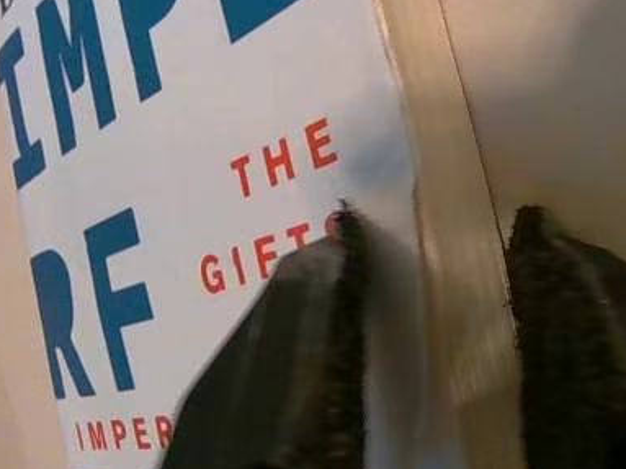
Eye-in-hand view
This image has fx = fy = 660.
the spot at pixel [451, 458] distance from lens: 0.10 metres
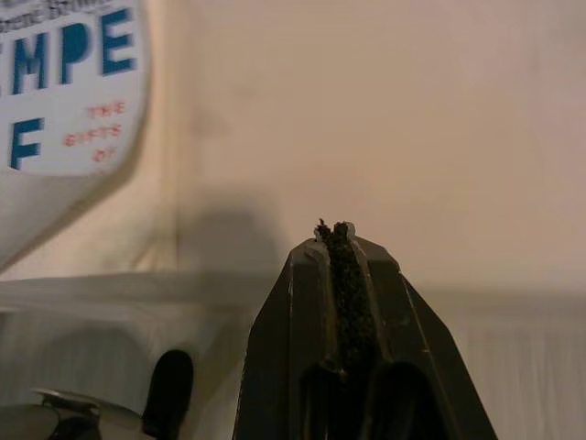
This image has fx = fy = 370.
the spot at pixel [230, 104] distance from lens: 0.22 metres
